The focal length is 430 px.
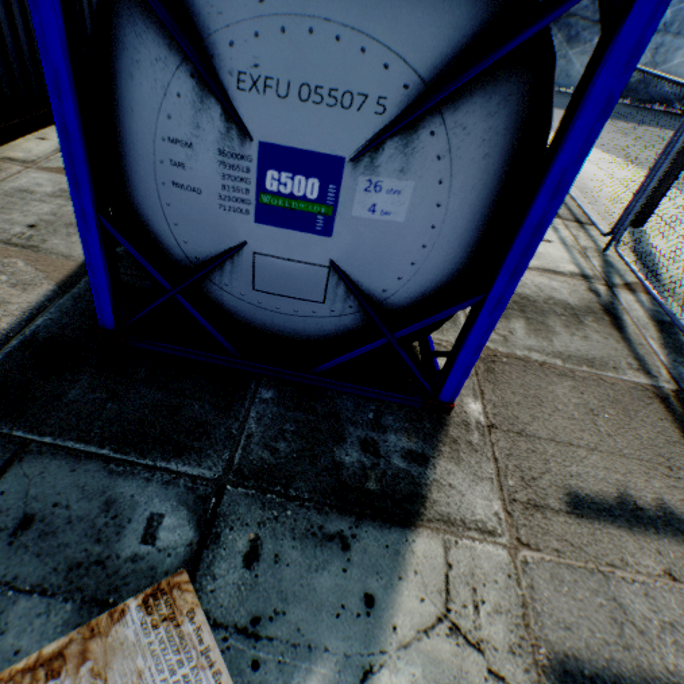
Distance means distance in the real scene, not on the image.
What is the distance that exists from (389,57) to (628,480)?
340 centimetres

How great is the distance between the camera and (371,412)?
3.48m

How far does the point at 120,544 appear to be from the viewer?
7.78 feet

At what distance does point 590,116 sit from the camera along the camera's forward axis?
2.18 metres

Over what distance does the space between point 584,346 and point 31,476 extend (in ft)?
16.5

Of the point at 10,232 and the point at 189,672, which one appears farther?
the point at 10,232

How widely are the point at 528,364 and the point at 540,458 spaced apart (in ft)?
3.67

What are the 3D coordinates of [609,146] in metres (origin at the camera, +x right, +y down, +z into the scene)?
(8.04, -5.98, 13.60)

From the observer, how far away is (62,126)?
2390 millimetres

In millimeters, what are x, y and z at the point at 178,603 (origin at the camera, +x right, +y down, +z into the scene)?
(-858, 1357, 2230)

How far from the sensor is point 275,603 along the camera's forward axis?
2333 mm

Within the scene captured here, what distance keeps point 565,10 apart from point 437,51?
1.80ft

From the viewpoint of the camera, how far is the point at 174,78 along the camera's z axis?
2271 millimetres

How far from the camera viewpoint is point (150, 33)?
2.19m

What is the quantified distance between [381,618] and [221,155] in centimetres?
273

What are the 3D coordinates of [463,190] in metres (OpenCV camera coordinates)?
(0.70, -0.89, 2.57)

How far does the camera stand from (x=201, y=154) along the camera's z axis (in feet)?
8.06

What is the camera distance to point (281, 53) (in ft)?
6.99

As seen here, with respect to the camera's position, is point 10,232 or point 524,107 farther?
point 10,232

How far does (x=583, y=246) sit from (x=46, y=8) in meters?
7.01

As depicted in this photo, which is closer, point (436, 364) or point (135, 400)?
point (135, 400)

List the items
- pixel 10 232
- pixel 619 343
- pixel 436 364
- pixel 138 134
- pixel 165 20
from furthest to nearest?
pixel 619 343
pixel 10 232
pixel 436 364
pixel 138 134
pixel 165 20

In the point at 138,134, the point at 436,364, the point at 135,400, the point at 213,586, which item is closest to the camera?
the point at 213,586
